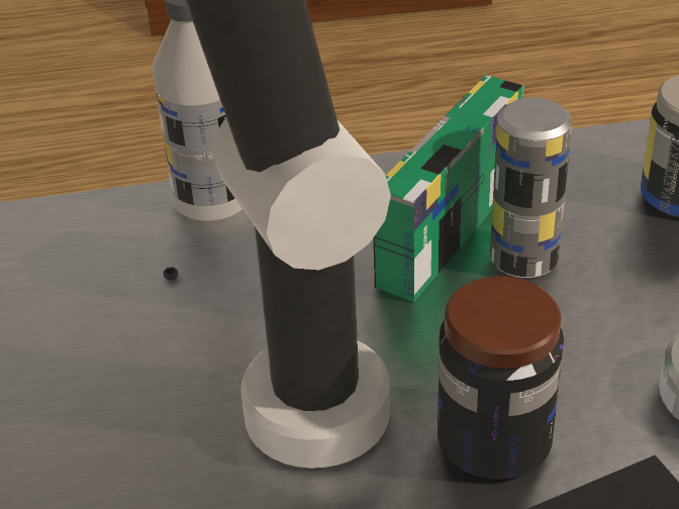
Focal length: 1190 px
Distance (the bottle located at (x=190, y=120), the jar located at (x=498, y=377)) = 0.351 meters
depth at the bottle located at (x=190, y=120) = 0.916 meters
depth at the surface at (x=599, y=47) = 2.370 meters
measured depth of the surface at (x=238, y=185) = 0.665 meters
